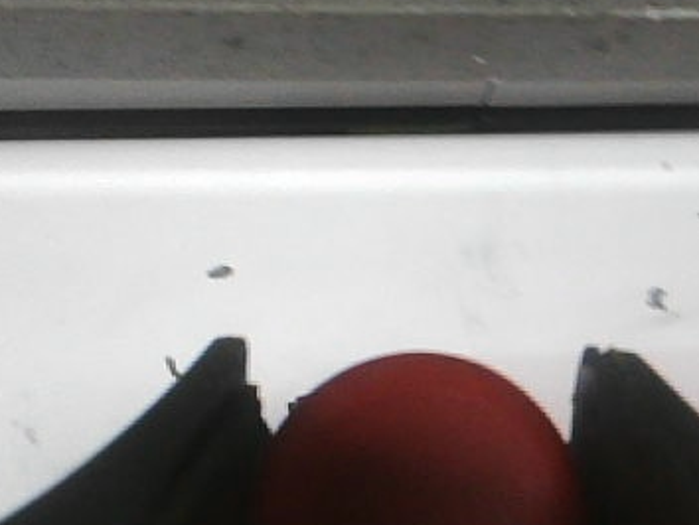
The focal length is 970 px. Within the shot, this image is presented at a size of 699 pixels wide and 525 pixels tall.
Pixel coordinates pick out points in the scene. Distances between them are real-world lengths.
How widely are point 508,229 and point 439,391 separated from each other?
0.731 ft

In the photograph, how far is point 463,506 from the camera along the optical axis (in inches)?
4.15

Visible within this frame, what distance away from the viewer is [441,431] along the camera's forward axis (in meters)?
0.108

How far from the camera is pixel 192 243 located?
1.060 feet

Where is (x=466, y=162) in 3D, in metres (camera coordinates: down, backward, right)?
(-0.035, -0.333, 0.041)

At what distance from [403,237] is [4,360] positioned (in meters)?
0.130

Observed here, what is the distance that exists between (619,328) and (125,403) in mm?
159

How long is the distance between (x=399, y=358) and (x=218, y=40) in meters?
0.164

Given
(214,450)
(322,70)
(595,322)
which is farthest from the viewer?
(595,322)

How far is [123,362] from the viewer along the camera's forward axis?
0.312 meters

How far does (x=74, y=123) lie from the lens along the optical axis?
0.334 m

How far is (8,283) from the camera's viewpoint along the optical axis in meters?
0.319

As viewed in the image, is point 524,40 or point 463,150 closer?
point 524,40

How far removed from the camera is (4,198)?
326mm

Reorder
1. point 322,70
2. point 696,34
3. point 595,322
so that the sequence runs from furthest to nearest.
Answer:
point 595,322
point 322,70
point 696,34

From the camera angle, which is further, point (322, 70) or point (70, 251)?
point (70, 251)

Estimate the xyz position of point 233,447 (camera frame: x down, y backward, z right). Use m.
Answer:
(0.020, -0.108, -0.012)

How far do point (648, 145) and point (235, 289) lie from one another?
0.152m

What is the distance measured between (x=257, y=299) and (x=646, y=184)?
0.140 m

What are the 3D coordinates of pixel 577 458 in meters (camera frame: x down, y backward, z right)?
(0.023, -0.116, 0.027)

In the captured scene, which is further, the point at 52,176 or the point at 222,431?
the point at 52,176

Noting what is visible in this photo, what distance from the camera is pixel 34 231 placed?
32.3cm

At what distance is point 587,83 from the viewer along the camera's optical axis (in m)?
0.307
